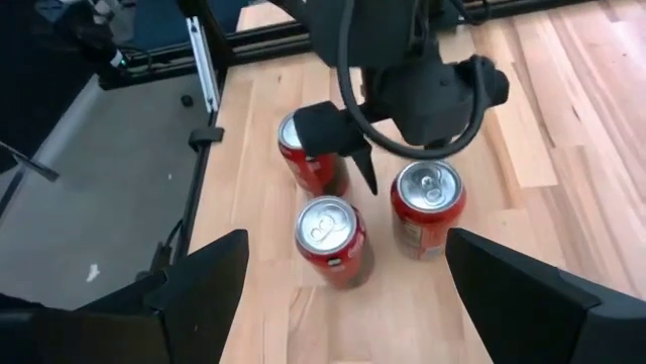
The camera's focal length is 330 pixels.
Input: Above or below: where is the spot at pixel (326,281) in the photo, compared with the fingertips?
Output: In the photo, the spot at pixel (326,281) is below the fingertips.
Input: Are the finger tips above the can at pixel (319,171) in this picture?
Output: No.
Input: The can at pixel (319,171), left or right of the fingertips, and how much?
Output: For the can at pixel (319,171): 0.5 inches to the left.
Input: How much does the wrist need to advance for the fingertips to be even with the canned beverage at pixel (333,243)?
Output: I'd say 5.7 inches.
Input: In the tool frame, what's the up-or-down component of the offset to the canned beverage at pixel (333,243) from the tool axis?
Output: The canned beverage at pixel (333,243) is 3.4 inches down.
